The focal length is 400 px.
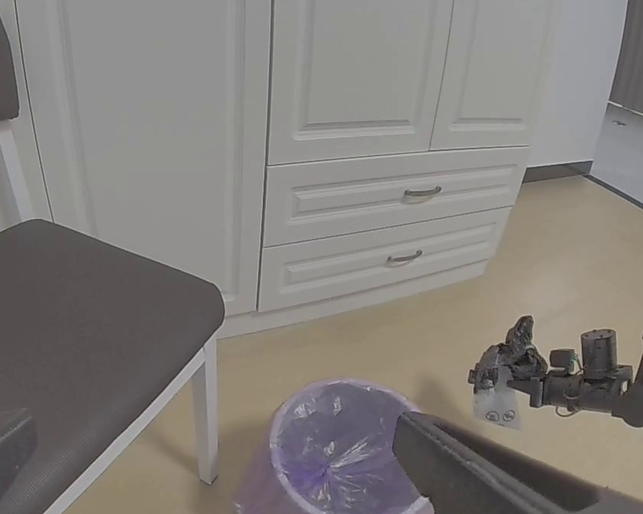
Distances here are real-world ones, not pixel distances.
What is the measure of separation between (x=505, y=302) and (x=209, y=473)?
997 mm

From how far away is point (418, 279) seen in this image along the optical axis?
1.159m

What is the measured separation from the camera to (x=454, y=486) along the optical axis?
3.05 inches

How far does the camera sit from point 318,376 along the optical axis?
907 mm

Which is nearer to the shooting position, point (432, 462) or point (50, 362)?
point (432, 462)

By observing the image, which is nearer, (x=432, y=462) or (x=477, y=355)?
(x=432, y=462)

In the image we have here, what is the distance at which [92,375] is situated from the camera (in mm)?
302

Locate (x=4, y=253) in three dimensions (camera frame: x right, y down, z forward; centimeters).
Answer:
(-40.9, 0.3, 41.2)

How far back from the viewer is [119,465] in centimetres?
62.8

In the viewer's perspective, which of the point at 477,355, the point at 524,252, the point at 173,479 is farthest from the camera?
the point at 524,252

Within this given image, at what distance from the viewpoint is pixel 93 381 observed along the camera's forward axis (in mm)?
298

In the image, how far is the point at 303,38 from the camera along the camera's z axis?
0.628 metres

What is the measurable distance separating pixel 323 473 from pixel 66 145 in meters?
0.634

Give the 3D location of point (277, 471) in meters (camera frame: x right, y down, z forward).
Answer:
(-0.044, 0.265, 0.463)

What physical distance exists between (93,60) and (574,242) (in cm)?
186.3

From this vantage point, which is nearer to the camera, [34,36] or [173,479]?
[34,36]

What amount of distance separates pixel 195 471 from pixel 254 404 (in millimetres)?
194

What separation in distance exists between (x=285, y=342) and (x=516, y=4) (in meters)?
0.970

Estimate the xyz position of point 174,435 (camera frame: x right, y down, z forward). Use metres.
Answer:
(-0.271, 0.356, 0.710)

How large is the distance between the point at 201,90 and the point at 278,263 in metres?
0.416

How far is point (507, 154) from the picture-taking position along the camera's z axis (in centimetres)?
105.0

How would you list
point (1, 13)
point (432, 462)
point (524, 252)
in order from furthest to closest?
point (524, 252), point (1, 13), point (432, 462)

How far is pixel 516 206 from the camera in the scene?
1.892m
